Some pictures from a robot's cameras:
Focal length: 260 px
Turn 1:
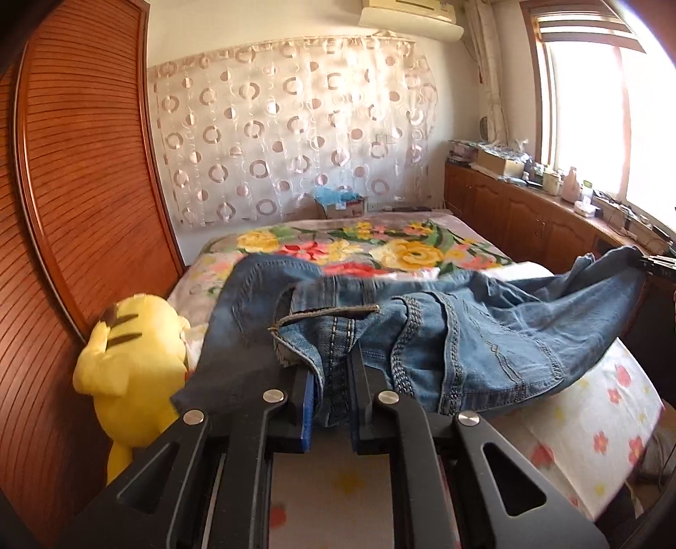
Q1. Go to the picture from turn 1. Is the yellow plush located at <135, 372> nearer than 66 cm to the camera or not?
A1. yes

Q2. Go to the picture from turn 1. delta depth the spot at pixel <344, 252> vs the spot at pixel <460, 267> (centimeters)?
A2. ~16.8 cm

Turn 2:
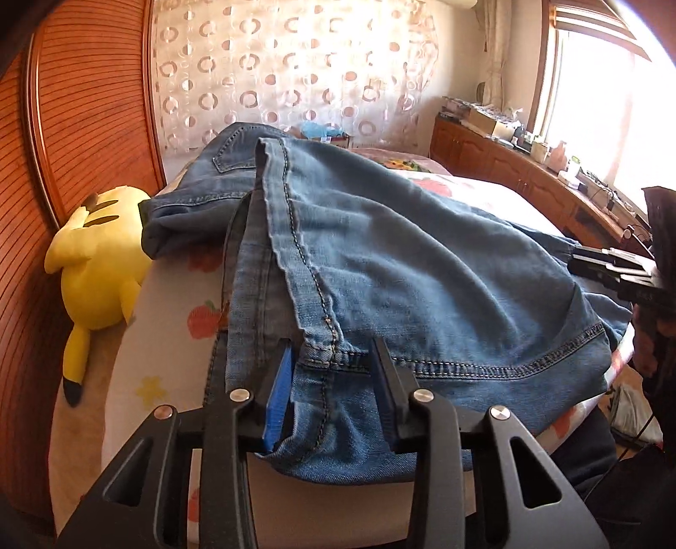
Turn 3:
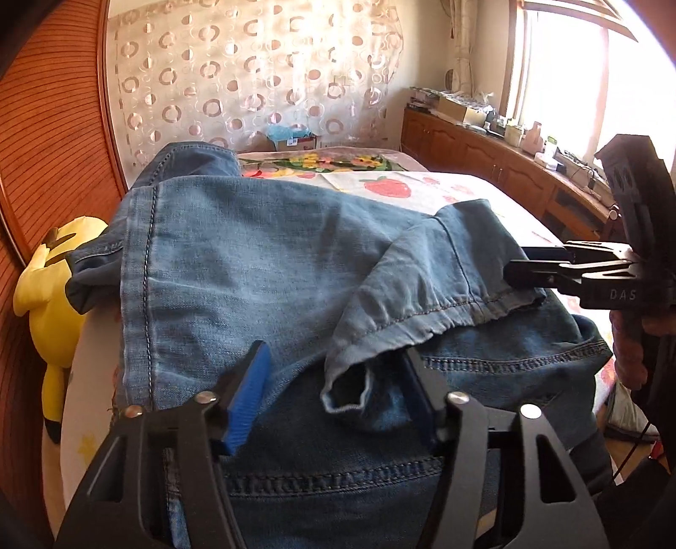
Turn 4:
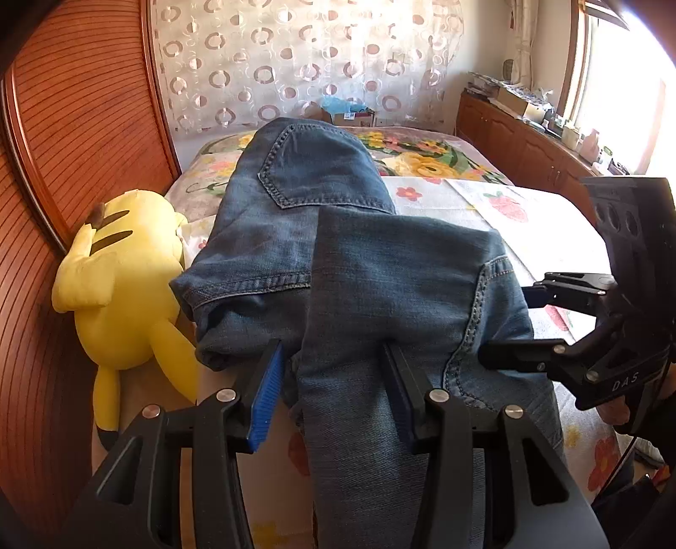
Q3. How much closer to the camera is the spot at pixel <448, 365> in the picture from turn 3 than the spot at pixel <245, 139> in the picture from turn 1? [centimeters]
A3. 151.2 cm

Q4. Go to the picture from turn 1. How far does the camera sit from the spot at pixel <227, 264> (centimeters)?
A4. ~105.0 cm

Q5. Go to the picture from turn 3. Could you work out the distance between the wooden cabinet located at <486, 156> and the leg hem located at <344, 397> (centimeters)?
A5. ~170.4 cm

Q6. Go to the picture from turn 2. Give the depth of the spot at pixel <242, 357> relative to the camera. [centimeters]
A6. ~10.7 cm

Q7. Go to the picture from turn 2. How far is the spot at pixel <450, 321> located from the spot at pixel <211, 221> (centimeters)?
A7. ~19.2 cm

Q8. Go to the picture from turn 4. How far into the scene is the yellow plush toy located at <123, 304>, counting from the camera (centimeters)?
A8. ~28.0 cm

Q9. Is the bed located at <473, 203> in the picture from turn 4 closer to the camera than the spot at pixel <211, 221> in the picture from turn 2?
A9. no

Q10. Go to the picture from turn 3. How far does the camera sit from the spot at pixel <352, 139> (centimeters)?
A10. ~191.2 cm

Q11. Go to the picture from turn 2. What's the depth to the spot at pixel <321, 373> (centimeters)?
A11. ~10.3 cm

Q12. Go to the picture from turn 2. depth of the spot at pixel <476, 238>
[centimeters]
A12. ~18.9 cm

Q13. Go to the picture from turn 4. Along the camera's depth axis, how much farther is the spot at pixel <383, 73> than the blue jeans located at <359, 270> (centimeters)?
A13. ~130.9 cm

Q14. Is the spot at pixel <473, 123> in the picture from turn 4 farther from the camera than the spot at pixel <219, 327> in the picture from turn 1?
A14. yes

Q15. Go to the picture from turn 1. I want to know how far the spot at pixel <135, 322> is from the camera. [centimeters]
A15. ~47.0 cm

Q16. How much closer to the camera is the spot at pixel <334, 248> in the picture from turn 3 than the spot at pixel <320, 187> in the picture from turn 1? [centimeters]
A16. 178.1 cm

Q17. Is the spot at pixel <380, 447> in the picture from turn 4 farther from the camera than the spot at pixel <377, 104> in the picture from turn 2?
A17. no

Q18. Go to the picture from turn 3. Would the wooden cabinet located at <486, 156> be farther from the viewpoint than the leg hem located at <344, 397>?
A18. yes

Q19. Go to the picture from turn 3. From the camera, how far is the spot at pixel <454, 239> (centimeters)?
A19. ~16.5 cm

